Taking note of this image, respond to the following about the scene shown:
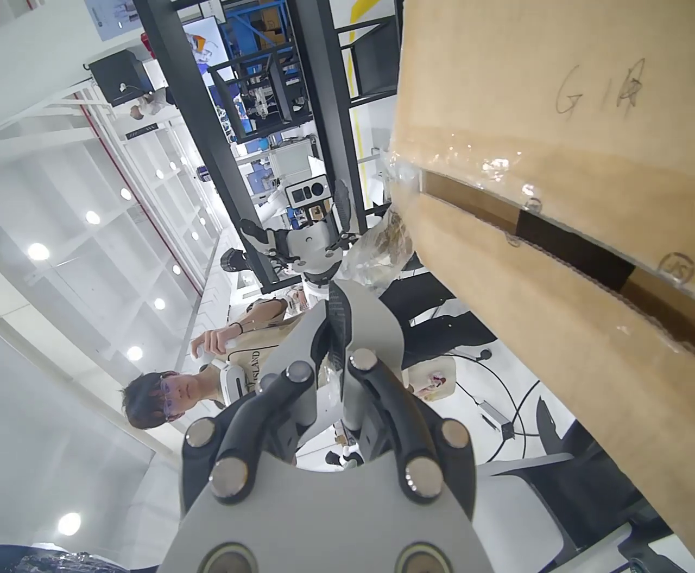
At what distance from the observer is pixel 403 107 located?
20.9 cm

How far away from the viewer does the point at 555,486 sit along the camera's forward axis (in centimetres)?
65.8

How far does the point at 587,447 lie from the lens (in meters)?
0.65

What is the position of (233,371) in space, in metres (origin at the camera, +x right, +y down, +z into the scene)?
(-0.356, 0.272, 0.883)

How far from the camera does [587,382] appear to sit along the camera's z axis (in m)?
0.14

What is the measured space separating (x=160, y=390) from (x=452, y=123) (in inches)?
41.86

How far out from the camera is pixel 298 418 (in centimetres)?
8.3

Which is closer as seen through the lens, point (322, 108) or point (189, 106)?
point (189, 106)

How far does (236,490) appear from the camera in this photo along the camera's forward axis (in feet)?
0.19

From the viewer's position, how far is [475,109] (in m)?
0.14

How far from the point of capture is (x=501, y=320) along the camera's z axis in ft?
0.65

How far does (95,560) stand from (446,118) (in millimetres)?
651

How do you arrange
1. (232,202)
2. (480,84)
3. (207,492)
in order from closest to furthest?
(207,492) → (480,84) → (232,202)

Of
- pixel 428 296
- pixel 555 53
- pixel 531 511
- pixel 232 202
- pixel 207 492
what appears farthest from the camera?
pixel 428 296

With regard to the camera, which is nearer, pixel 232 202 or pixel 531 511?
pixel 531 511

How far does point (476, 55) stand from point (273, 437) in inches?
8.16

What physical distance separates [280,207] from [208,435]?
156.7 cm

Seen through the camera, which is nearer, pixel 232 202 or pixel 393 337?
pixel 393 337

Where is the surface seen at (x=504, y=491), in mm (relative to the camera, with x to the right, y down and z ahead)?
(311, 375, 481)

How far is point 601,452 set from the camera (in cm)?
61.7

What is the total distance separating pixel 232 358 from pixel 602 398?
94.9 centimetres

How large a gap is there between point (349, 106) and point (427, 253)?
0.50 meters

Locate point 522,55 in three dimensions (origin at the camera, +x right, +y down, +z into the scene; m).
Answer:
(0.087, -0.113, 0.112)
